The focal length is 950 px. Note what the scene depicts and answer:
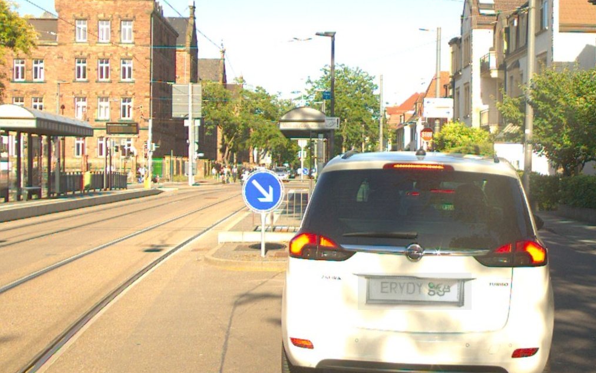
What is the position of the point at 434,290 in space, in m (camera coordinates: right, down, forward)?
(0.84, 0.61, 5.78)

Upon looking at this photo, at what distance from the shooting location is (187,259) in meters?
16.1

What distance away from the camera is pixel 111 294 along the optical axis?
11.9 m

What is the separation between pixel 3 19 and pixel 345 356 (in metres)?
55.0

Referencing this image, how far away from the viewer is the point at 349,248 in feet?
19.5

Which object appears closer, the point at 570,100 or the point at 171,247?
the point at 171,247

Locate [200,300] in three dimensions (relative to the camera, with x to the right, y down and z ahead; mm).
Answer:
(-1116, 1255, 11132)

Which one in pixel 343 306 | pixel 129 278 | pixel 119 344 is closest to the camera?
pixel 343 306

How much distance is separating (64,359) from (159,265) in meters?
7.55

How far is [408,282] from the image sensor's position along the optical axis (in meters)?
5.96

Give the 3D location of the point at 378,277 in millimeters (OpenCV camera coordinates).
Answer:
(496, 534, 5882)

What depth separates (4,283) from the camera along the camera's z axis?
1306 cm

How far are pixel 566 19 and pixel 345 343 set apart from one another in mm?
46030

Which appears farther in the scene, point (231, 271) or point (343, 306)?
point (231, 271)

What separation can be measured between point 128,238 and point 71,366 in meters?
13.5

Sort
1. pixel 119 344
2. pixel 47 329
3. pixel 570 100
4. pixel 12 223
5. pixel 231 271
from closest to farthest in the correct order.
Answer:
pixel 119 344 → pixel 47 329 → pixel 231 271 → pixel 12 223 → pixel 570 100

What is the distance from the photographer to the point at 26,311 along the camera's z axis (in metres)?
10.5

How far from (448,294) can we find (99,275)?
29.4 ft

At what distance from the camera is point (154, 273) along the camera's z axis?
46.4ft

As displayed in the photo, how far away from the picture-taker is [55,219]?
28551 mm

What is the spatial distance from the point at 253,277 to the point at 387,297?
7.57 m

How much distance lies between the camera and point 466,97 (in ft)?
228

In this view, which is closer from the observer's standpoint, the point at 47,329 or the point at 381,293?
the point at 381,293
